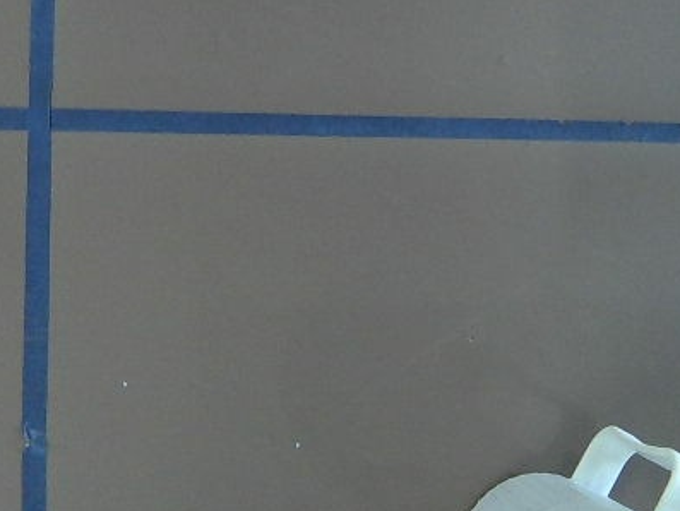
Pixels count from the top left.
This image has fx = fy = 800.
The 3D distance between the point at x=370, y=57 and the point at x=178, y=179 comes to 10.3 centimeters.
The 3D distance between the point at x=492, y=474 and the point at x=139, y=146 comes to 21.5 centimeters.
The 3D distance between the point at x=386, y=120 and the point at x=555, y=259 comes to 10.2 centimeters.
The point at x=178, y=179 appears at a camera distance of 35.3 centimeters.
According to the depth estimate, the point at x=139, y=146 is 35.2 centimeters from the camera.
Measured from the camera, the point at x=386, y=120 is 36.3 centimeters away.
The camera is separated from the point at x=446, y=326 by 36.2 centimeters.
